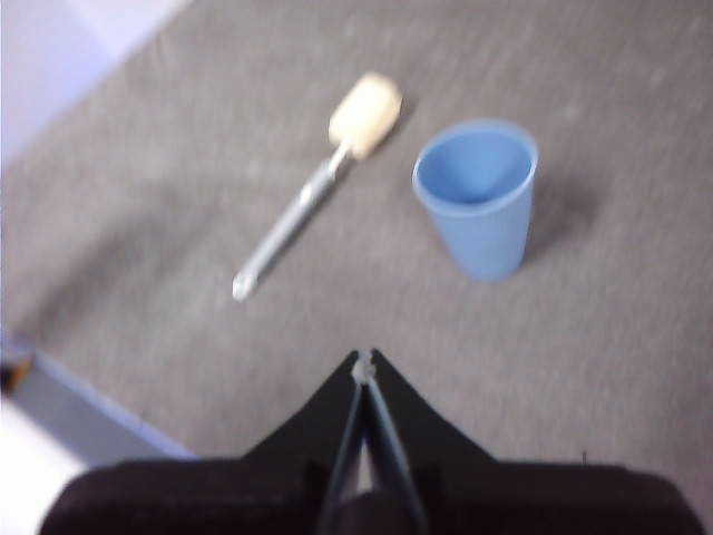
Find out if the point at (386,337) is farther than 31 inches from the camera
No.

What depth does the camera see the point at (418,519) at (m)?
0.072 metres.

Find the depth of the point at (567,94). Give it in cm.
49.5 centimetres.

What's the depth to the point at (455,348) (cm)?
38.5 centimetres.

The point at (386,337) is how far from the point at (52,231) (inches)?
18.9 inches.

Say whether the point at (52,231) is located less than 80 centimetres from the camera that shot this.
Yes.

